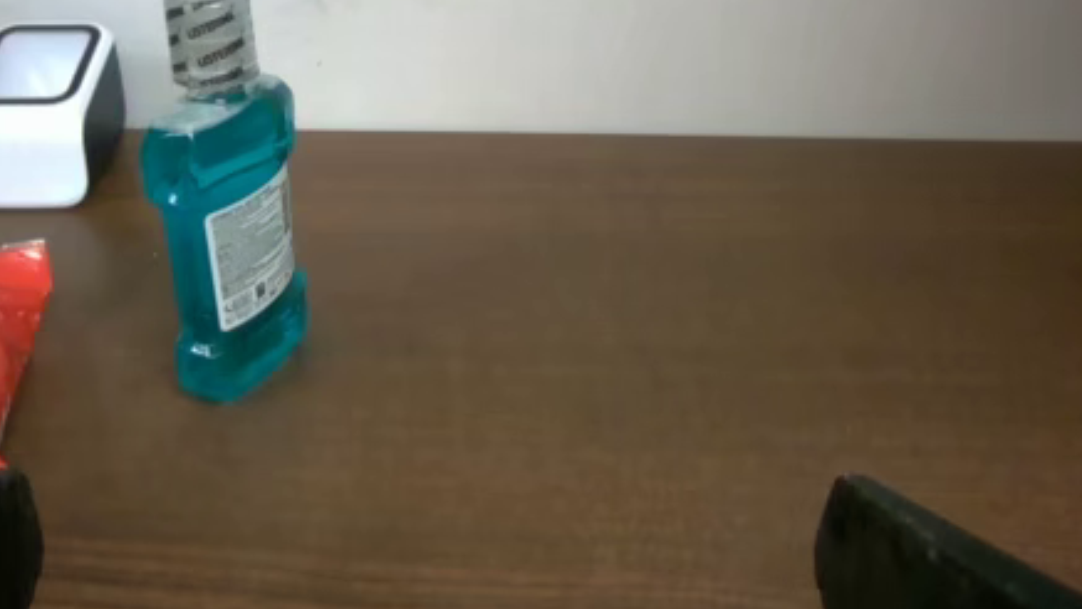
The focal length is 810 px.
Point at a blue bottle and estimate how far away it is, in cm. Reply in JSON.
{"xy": [219, 144], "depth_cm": 30.1}
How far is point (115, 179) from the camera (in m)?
0.560
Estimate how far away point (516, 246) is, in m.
0.480
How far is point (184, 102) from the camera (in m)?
0.307
